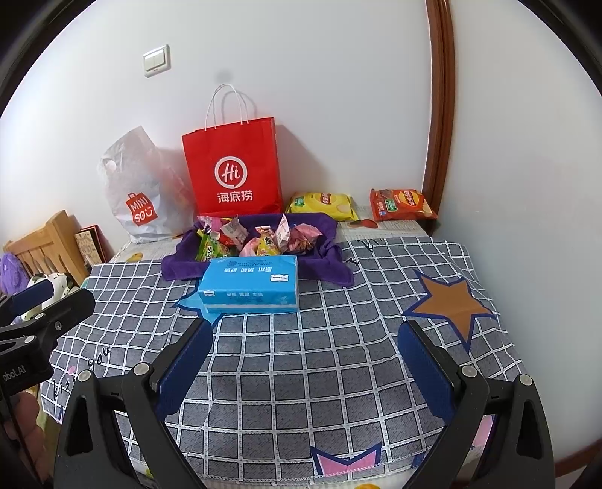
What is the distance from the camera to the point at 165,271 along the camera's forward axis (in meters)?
0.425

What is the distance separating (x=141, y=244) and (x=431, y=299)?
743 millimetres

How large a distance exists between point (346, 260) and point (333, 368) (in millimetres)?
240

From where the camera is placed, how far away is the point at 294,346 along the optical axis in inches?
12.23

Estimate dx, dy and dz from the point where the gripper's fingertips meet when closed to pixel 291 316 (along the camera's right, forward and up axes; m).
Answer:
(-0.023, 0.225, -0.058)

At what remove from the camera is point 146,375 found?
59 millimetres

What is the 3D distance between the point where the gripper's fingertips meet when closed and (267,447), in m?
0.196

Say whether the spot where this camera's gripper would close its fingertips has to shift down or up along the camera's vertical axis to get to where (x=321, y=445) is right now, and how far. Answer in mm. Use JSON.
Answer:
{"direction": "down", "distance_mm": 176}

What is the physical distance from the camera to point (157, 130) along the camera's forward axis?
1.649ft

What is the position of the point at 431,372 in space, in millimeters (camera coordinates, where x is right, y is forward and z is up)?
(48, 71, -45)

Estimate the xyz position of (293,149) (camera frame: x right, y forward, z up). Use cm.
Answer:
(-3.3, 59.2, 29.5)

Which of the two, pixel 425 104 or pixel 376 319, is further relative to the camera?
pixel 425 104

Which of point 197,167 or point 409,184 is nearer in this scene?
point 197,167

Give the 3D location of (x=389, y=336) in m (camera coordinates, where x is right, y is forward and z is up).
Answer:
(0.121, 0.306, -0.116)

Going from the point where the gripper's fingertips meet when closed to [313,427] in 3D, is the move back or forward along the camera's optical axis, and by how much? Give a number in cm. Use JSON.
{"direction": "forward", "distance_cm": 8.5}

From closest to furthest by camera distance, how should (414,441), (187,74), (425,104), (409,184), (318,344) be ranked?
(414,441) < (318,344) < (187,74) < (425,104) < (409,184)

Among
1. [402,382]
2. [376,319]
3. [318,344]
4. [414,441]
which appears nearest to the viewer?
[414,441]

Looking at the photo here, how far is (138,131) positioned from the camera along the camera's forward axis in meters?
0.406

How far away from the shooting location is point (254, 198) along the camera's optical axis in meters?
0.558

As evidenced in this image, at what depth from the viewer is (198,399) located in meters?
0.234

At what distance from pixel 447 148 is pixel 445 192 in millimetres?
140

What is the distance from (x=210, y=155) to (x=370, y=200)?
0.458m

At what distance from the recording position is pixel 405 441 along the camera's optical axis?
18.6cm

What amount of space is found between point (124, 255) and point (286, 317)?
1.725 feet

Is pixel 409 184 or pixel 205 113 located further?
pixel 409 184

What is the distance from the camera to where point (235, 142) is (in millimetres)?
472

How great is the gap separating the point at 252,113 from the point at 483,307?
692 millimetres
